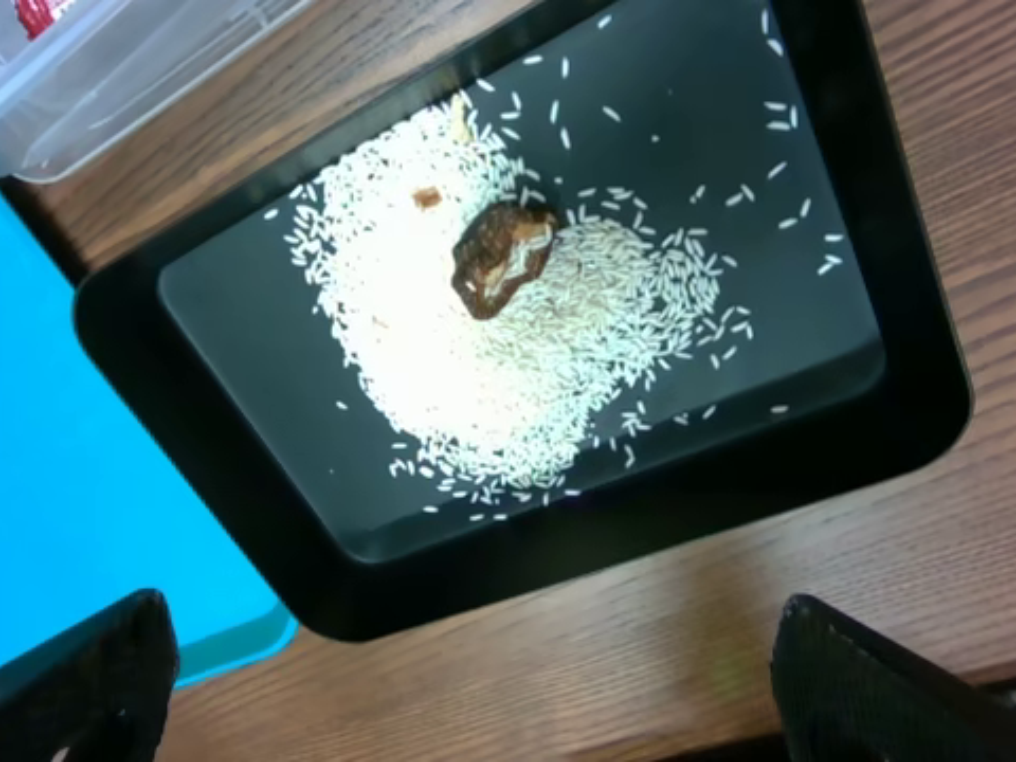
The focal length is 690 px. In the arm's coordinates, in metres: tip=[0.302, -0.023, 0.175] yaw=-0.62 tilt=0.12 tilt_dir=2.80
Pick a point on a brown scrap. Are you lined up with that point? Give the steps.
Brown scrap: at (502, 250)
Where the gripper would land: (526, 269)
Gap right in the picture ≈ -0.008 m
Gap up in the picture ≈ 0.009 m
Picture right, in the arm's axes = (cos(yaw), sin(yaw)) = (cos(-0.62), sin(-0.62)) = (0.814, -0.581)
Picture up, in the arm's axes = (-sin(yaw), cos(yaw)) = (0.581, 0.814)
Move = gap right · picture right + gap up · picture up = -0.008 · (0.814, -0.581) + 0.009 · (0.581, 0.814) = (-0.001, 0.012) m
Goal = tip + move = (0.302, -0.023) + (-0.001, 0.012) = (0.301, -0.011) m
Distance to move = √((-0.001)² + 0.012²) = 0.012 m
Lined up (within 0.02 m)? 0.012 < 0.02, so yes
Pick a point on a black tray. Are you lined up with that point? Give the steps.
Black tray: at (900, 413)
Where the gripper would land: (526, 269)
Gap right in the picture ≈ 0.138 m
Gap up in the picture ≈ -0.048 m
Picture right, in the arm's axes = (cos(yaw), sin(yaw)) = (cos(-0.62), sin(-0.62)) = (0.814, -0.581)
Picture up, in the arm's axes = (-sin(yaw), cos(yaw)) = (0.581, 0.814)
Move = gap right · picture right + gap up · picture up = 0.138 · (0.814, -0.581) + (-0.048) · (0.581, 0.814) = (0.084, -0.119) m
Goal = tip + move = (0.302, -0.023) + (0.084, -0.119) = (0.386, -0.142) m
Distance to move = √(0.084² + (-0.119)²) = 0.146 m
Lined up (within 0.02 m)? 0.146 ≥ 0.02, so no
